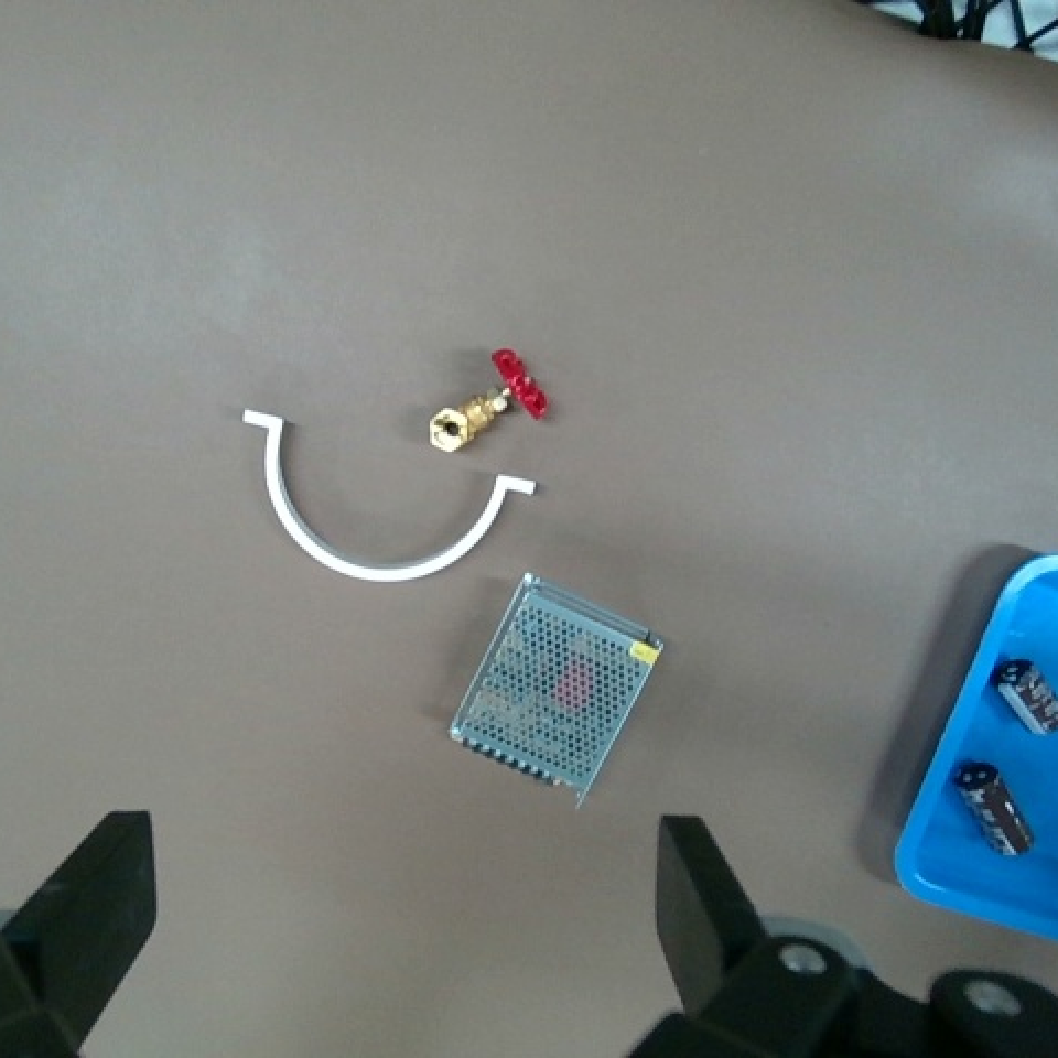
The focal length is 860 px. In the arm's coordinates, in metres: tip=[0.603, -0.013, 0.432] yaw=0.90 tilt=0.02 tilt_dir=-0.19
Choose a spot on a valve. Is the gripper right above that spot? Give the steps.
Valve: pixel (486, 413)
Spot straight below the gripper: (437, 563)
Offset right in the image ~ 0.035 m
Offset up in the image ~ 0.099 m
Image right, in the arm's axes = (cos(yaw), sin(yaw)) = (cos(0.90), sin(0.90)) = (0.622, 0.783)
Image up, in the arm's axes = (-sin(yaw), cos(yaw)) = (-0.783, 0.622)
Move = offset right * image right + offset up * image up = 0.035 * (0.622, 0.783) + 0.099 * (-0.783, 0.622) = (-0.056, 0.089) m
Target = tip + move = (0.603, -0.013) + (-0.056, 0.089) = (0.547, 0.076) m
Distance to move = sqrt((-0.056)**2 + 0.089**2) = 0.105 m
Lined up (within 0.02 m)? 0.105 >= 0.02, so no
